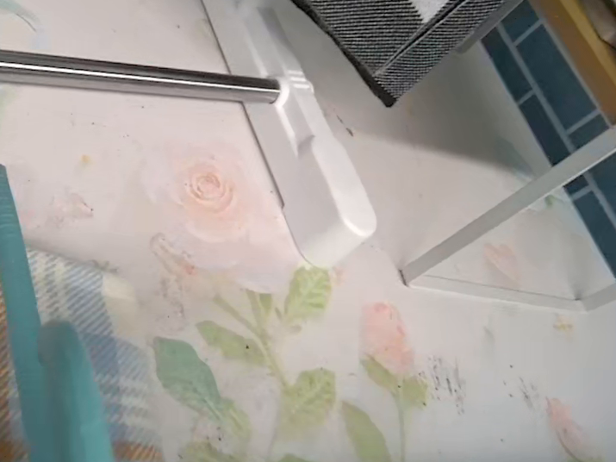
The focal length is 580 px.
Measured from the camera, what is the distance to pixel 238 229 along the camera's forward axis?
0.385 metres

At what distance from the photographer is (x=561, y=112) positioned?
29.46 inches

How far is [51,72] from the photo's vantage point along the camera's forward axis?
312mm

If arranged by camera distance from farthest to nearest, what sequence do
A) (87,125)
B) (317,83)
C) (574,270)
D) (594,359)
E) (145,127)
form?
1. (574,270)
2. (594,359)
3. (317,83)
4. (145,127)
5. (87,125)

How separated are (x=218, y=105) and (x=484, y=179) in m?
0.287

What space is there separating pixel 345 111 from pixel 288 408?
0.873ft

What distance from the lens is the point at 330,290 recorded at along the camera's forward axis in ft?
1.353

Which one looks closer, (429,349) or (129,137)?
(129,137)

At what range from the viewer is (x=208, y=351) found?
327mm

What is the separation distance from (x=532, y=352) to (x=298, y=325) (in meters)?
0.222

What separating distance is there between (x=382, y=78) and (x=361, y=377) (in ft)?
0.567

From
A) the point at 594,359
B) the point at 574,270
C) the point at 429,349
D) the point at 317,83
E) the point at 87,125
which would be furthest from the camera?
the point at 574,270

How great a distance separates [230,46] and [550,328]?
334mm

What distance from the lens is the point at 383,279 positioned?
45.3 cm

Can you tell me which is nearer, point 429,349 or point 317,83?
point 429,349

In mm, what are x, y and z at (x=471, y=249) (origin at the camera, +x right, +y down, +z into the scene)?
(122, 13, 541)

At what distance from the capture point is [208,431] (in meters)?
0.304

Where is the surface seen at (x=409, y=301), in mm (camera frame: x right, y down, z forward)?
(64, 46, 458)

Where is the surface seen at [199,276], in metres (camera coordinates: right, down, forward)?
(-0.066, 0.026, 0.348)

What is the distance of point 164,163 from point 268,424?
0.162m

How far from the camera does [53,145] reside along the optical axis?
12.73 inches

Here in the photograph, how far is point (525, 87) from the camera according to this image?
0.769m
